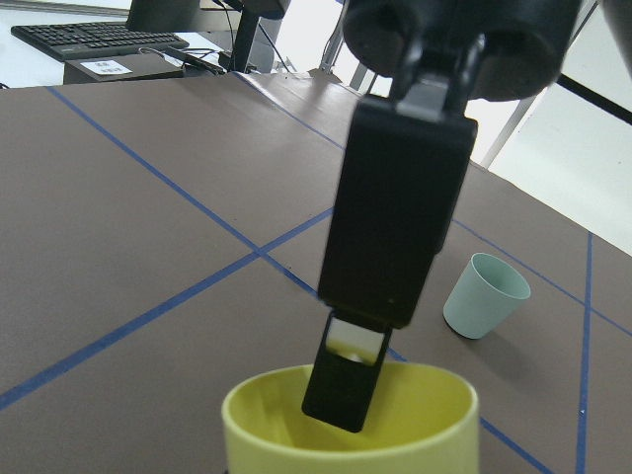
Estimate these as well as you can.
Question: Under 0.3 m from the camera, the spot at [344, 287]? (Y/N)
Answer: Y

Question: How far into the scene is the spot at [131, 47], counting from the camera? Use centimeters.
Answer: about 102.3 cm

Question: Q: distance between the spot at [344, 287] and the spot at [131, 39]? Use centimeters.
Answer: about 112.3 cm

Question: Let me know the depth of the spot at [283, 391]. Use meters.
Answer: about 0.161 m

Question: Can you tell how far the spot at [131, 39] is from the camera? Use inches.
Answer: about 41.8 in

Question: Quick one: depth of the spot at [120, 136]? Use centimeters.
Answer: about 60.8 cm

